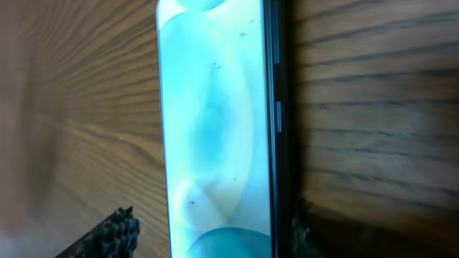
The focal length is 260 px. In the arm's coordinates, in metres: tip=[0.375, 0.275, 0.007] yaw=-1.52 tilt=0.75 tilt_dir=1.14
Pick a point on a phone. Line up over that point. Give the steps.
Phone: pixel (223, 92)
Spot straight below the gripper: (229, 215)
Error right in the image ≈ -0.004 m
Error up in the image ≈ 0.049 m
Image right, in the arm's axes = (cos(yaw), sin(yaw)) = (cos(-1.52), sin(-1.52)) = (0.051, -0.999)
Image up, in the arm's axes = (-sin(yaw), cos(yaw)) = (0.999, 0.051)
Move = error right × image right + error up × image up = -0.004 × (0.051, -0.999) + 0.049 × (0.999, 0.051) = (0.049, 0.006) m
Target = tip + move = (0.375, 0.275) + (0.049, 0.006) = (0.424, 0.281) m
Length of the move = √(0.049² + 0.006²) = 0.049 m
Lined up already (within 0.02 m)? 0.049 ≥ 0.02, so no
